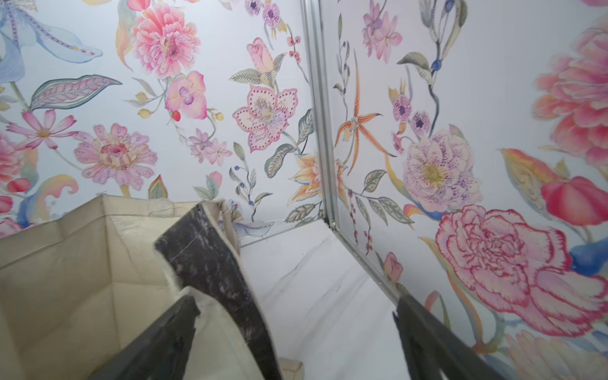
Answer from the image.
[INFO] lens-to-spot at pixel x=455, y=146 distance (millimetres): 293
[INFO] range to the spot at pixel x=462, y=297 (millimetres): 345
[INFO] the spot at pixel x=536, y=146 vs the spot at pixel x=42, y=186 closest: spot at pixel x=536, y=146
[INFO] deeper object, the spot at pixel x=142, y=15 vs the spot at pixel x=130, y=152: spot at pixel x=130, y=152
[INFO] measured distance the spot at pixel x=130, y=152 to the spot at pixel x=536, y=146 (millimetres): 671
